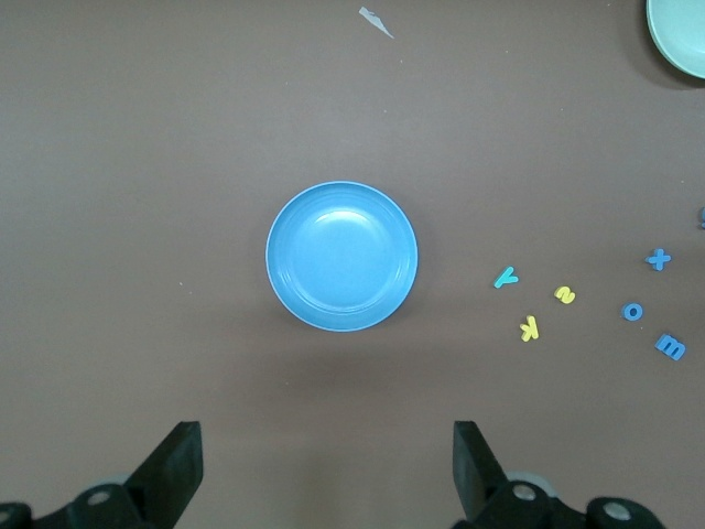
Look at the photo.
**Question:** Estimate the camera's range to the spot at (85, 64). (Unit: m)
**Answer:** 0.548

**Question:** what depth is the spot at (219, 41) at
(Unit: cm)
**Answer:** 54.4

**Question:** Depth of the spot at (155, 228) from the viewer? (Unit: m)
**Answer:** 0.577

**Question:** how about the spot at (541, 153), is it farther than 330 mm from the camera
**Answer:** Yep

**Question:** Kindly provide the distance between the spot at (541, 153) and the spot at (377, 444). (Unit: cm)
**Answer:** 46.4

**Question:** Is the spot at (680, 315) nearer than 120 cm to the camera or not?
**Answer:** Yep

